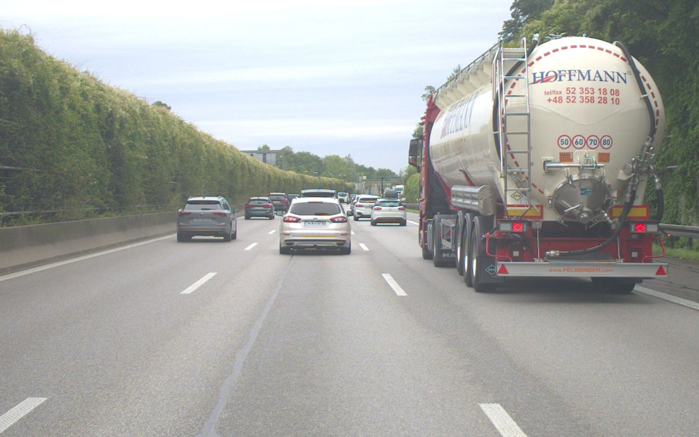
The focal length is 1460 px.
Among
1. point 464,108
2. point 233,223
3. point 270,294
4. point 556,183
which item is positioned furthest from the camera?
point 233,223

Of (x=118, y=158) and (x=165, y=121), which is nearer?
(x=118, y=158)

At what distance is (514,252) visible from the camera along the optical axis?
19837mm

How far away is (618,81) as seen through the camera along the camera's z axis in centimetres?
1924

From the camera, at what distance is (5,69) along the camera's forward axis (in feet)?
93.4

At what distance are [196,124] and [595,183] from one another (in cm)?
5164

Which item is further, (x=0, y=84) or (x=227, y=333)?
(x=0, y=84)

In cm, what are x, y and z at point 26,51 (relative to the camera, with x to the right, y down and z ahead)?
(-689, -355, 3106)

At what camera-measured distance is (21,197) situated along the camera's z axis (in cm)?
3147

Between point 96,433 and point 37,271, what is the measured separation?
18.4 m

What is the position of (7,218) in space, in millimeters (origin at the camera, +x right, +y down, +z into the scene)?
(-6772, -6, 28781)

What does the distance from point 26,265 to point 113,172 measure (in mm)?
15518

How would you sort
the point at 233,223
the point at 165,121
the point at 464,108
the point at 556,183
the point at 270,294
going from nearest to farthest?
1. the point at 556,183
2. the point at 270,294
3. the point at 464,108
4. the point at 233,223
5. the point at 165,121

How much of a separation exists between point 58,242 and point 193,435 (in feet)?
78.3

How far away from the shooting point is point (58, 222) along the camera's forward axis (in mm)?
32826

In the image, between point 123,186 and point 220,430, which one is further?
point 123,186

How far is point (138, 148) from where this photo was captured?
46.1 m

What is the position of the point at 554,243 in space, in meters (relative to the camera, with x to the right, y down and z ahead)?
(2.76, 0.34, 19.67)

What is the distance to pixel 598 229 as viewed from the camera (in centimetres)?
2207

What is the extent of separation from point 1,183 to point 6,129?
1.31m

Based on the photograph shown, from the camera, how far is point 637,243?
1954 centimetres

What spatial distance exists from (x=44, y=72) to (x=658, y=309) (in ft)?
56.8

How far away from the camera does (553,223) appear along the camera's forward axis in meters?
19.8
